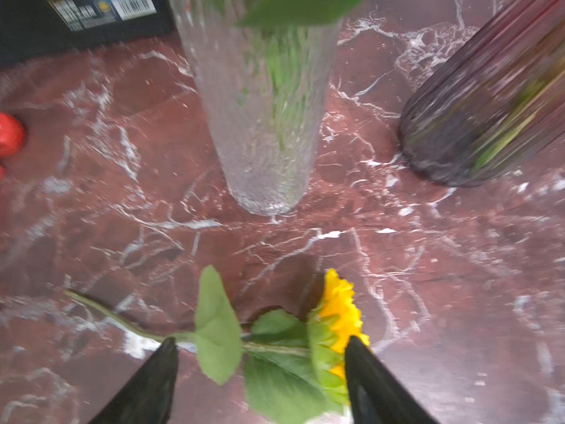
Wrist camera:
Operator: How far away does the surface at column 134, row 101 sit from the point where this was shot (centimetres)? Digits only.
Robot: 27
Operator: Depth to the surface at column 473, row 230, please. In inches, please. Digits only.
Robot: 10
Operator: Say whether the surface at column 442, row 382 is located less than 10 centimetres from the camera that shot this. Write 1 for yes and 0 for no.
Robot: 0
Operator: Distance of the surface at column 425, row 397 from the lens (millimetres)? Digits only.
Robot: 205
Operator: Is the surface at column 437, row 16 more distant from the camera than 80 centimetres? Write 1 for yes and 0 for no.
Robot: 0
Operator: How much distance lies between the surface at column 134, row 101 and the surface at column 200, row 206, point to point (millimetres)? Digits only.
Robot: 152
